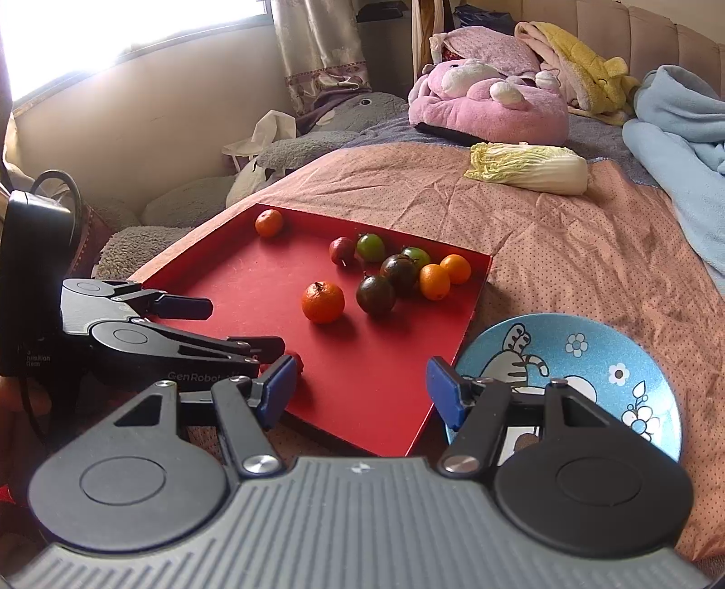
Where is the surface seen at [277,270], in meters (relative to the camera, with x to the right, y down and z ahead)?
(-0.098, -0.016, 0.388)

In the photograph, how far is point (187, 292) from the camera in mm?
366

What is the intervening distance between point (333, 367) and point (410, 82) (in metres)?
1.975

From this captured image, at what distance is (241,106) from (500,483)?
5.331 feet

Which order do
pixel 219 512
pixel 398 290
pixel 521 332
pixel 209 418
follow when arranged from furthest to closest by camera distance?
pixel 398 290, pixel 521 332, pixel 209 418, pixel 219 512

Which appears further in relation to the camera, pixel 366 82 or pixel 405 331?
pixel 366 82

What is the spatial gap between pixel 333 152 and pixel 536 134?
430 mm

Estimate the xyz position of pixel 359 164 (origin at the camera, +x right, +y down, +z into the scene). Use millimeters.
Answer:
(-4, -218, 591)

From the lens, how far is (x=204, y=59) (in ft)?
3.518

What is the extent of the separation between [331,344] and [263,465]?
0.802 feet

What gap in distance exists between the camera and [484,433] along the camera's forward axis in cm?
6.6

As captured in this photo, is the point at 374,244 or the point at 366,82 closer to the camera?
the point at 374,244

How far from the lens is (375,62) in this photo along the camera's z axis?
1637 mm

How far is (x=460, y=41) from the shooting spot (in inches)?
40.61

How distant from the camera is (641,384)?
20.6cm

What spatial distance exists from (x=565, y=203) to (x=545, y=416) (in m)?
0.470

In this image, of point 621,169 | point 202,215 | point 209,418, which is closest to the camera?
point 209,418

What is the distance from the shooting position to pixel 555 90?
0.586 m

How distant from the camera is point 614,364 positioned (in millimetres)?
234

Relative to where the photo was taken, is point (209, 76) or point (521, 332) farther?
point (209, 76)

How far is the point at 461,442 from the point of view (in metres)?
0.063

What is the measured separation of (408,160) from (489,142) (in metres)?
0.165

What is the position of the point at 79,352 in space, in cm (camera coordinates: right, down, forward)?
(-12.4, 3.0, 10.8)
